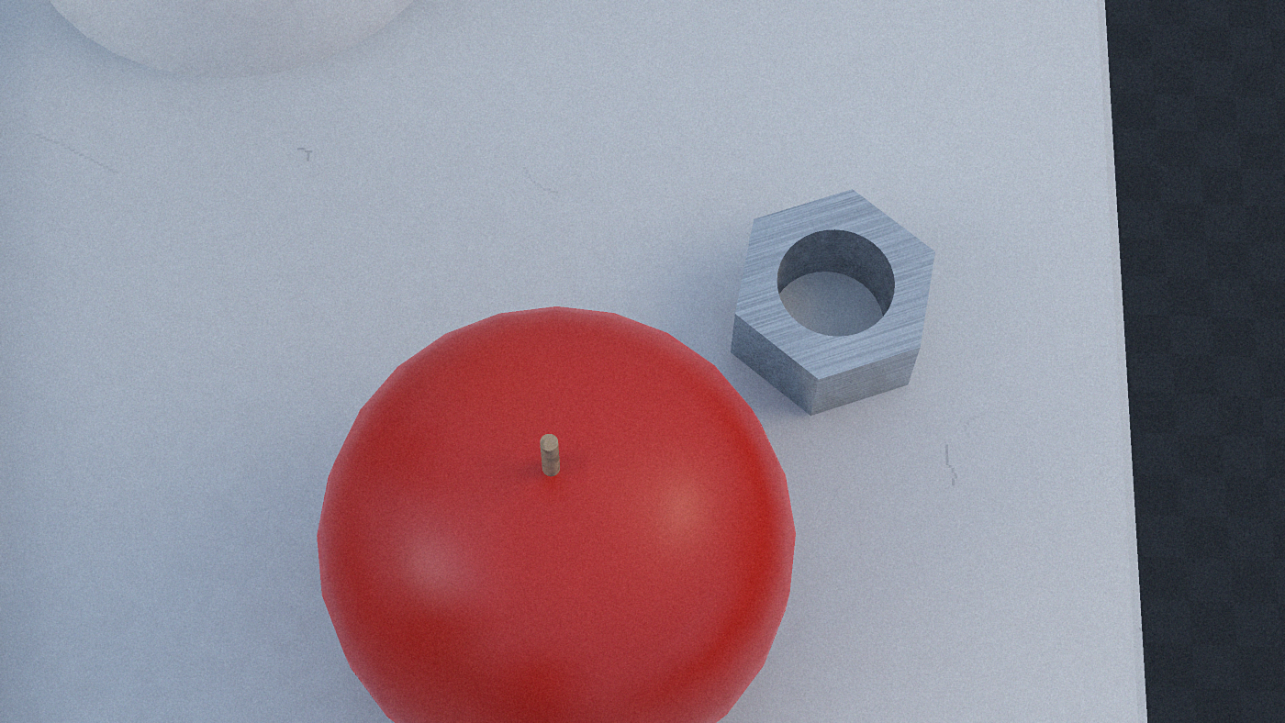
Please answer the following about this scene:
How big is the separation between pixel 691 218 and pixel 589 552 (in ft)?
0.360

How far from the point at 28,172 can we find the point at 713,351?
131 mm

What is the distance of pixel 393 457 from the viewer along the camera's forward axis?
1.020 feet

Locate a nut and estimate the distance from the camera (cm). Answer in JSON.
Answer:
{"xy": [850, 252], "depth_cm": 38.3}

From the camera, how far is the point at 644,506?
30.4 cm

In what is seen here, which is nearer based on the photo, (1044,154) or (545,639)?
(545,639)

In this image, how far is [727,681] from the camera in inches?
12.46

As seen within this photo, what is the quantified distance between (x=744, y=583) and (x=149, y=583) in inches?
4.46

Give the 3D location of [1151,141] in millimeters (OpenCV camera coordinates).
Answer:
(258, -111, 1091)

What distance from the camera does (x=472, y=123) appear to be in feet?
1.321

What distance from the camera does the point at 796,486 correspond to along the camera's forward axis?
1.230 feet

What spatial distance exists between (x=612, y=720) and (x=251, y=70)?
159 millimetres

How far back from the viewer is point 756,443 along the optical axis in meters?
0.322

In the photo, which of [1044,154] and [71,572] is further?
[1044,154]

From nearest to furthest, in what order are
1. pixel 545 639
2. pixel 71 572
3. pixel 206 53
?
pixel 545 639
pixel 71 572
pixel 206 53

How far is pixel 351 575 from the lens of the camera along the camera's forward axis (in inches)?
12.32

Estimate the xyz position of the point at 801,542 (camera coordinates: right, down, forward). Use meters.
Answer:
(0.027, 0.031, 0.371)

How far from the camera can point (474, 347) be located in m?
0.319
